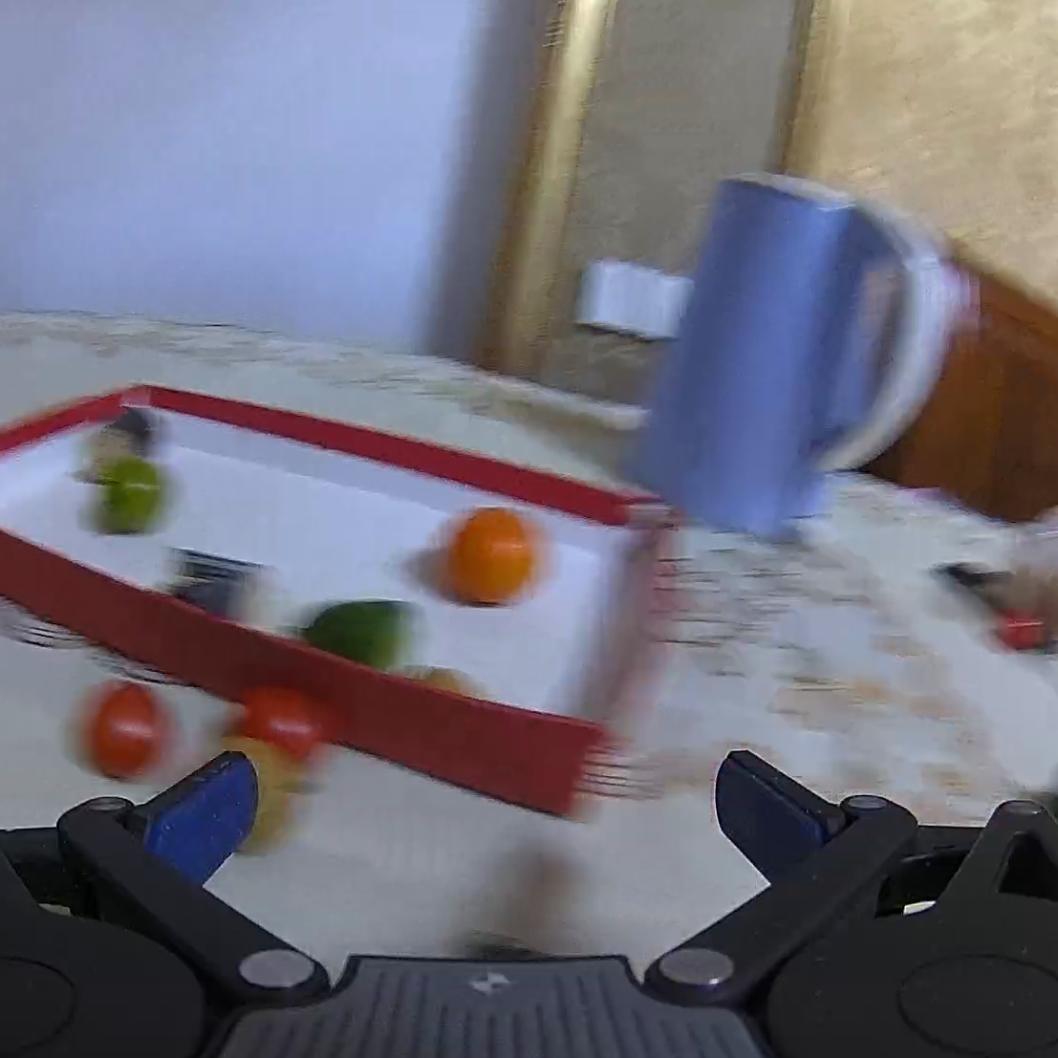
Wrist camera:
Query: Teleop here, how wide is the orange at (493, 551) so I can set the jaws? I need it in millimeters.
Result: 36 millimeters
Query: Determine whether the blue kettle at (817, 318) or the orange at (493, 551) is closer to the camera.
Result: The orange
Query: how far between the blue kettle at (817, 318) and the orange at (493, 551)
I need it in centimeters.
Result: 26.8 centimeters
